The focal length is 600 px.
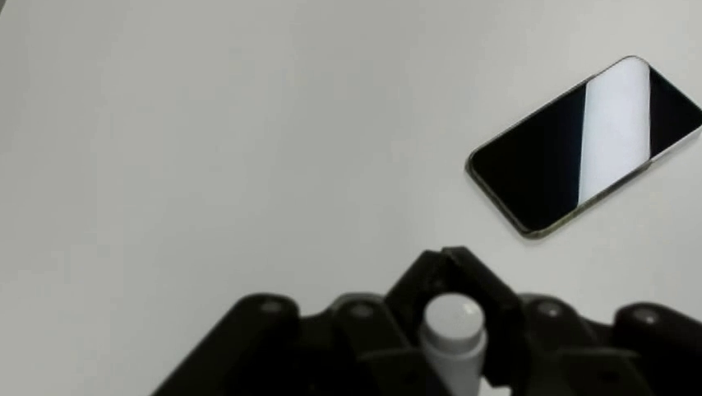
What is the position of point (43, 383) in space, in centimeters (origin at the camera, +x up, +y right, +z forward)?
(-12.1, -20.1, 38.8)

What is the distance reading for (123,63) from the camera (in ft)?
1.647

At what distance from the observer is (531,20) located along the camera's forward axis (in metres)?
0.470

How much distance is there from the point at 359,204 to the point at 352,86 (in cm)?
10.1

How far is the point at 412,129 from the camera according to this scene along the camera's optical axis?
0.439 meters

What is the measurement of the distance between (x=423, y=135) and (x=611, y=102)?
0.425 feet

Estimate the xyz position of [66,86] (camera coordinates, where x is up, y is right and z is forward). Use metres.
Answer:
(0.093, -0.237, 0.499)

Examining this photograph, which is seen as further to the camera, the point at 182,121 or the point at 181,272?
the point at 182,121

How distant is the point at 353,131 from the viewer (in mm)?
445

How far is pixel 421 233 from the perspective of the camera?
403 millimetres

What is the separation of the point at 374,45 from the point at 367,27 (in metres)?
0.020

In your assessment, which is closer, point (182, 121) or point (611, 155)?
point (611, 155)

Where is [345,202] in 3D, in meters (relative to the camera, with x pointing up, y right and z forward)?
(-0.004, -0.004, 0.420)

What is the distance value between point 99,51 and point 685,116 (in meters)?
0.453

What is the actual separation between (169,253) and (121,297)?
44 mm

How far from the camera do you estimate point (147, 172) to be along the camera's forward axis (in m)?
0.451

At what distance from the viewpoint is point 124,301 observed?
1.335 ft

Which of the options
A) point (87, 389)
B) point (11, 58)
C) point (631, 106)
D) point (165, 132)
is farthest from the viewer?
point (11, 58)

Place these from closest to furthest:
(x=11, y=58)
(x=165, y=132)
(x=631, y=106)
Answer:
(x=631, y=106), (x=165, y=132), (x=11, y=58)

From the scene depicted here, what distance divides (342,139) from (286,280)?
0.113m

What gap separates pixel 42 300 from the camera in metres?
0.414

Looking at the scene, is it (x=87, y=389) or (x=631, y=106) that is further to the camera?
(x=631, y=106)

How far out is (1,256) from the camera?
0.434 meters
